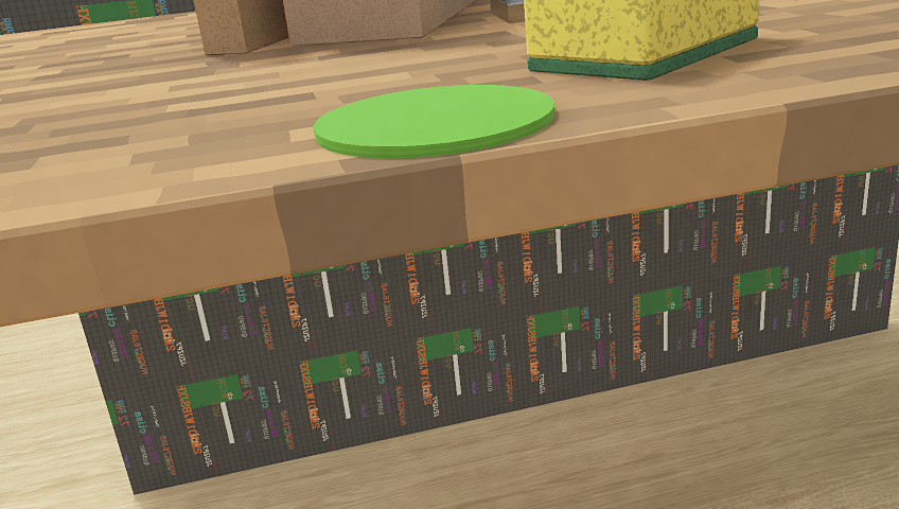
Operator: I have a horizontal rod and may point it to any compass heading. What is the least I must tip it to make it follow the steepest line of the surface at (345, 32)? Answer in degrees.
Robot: 90°
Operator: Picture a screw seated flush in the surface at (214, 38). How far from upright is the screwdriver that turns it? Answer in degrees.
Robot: 90°
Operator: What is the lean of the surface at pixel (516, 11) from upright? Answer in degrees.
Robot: 0°
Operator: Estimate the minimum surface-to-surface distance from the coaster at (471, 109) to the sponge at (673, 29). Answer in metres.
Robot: 0.041 meters
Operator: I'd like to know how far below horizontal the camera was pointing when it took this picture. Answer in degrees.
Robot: 23°
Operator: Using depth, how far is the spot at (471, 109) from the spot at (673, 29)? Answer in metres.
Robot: 0.101 meters
